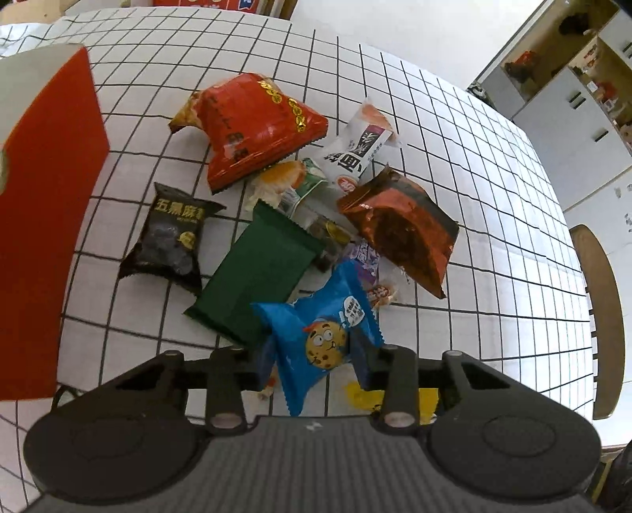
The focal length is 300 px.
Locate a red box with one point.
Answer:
(44, 221)

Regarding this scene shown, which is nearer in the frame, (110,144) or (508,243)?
(110,144)

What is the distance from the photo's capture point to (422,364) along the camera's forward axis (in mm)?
93

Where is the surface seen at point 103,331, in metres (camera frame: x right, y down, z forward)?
(-0.137, 0.045, 0.154)

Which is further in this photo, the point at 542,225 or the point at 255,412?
the point at 542,225

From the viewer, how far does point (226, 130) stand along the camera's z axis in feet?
0.58

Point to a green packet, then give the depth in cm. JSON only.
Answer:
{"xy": [260, 276], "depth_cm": 18.1}

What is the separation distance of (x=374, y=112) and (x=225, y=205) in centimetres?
15.4

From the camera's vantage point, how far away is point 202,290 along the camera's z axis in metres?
0.18

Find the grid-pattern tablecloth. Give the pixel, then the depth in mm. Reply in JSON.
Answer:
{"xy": [493, 197], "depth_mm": 333}

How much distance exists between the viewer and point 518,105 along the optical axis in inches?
70.92

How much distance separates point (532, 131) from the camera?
170.5 centimetres

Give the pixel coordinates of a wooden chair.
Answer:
[604, 315]

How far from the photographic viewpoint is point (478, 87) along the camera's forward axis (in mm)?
2107

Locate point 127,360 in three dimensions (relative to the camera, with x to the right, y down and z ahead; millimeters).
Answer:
(-118, 62, 154)

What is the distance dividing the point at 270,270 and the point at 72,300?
144 mm

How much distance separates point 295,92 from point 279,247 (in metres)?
0.20

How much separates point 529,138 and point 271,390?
8.486ft

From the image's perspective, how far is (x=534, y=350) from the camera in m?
0.27

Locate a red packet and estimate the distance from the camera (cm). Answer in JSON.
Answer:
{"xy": [252, 122], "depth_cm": 18.3}

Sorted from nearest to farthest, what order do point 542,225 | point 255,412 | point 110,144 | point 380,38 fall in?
1. point 255,412
2. point 110,144
3. point 542,225
4. point 380,38

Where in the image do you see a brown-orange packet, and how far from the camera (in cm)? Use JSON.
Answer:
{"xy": [399, 229], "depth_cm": 20.0}

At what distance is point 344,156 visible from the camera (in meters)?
0.22
